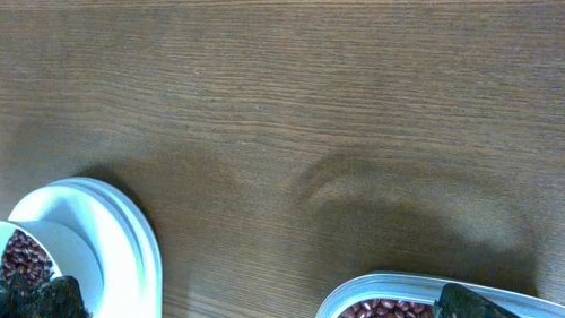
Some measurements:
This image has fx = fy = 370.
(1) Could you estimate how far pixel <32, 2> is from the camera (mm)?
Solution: 331
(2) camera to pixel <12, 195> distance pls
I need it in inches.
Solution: 14.0
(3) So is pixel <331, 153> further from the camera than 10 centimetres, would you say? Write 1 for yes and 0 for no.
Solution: 1
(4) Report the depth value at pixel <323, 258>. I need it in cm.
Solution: 28.2
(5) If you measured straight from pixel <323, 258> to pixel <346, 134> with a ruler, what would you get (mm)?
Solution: 96
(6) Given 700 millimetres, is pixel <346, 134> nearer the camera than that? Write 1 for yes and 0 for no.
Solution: 1
